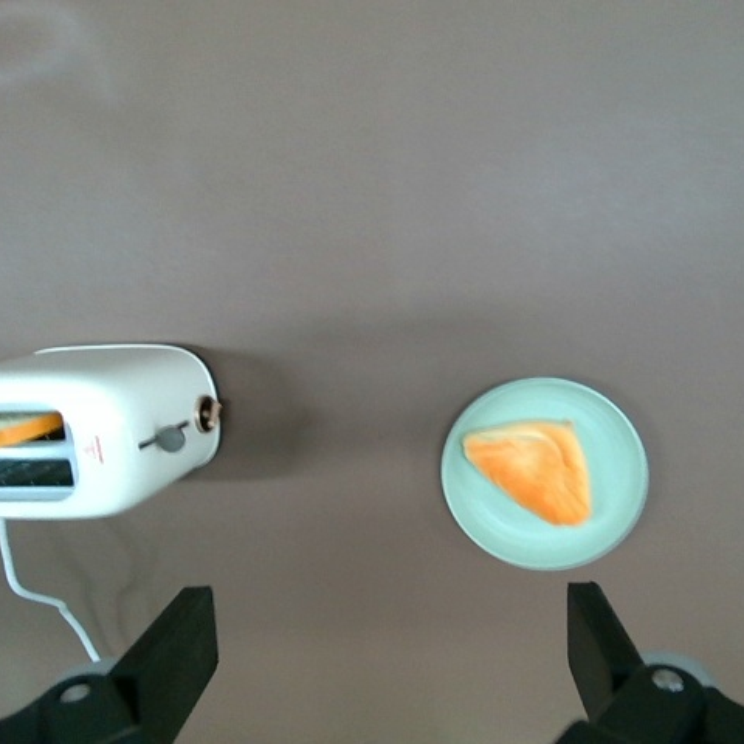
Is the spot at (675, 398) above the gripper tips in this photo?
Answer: Yes.
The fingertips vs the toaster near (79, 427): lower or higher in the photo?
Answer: The fingertips are lower in the photo.
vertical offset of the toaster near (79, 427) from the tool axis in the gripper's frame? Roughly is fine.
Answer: It's 3 cm down in the gripper's frame.
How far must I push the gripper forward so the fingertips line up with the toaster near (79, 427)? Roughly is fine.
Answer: Roughly 33 cm ahead of the tips.
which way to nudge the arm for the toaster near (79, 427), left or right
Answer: Pretty sure it's left.
